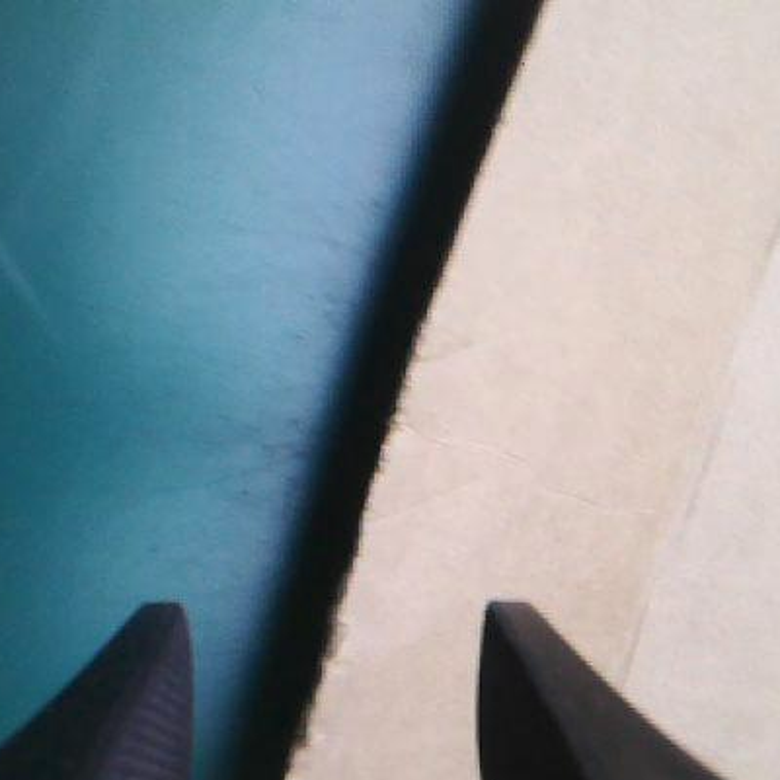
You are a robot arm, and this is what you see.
Please report the distance between the fingertips and the box located at column 654, row 390. Tell me briefly.
=> Measured from the fingertips, the box located at column 654, row 390 is 6.6 in away.
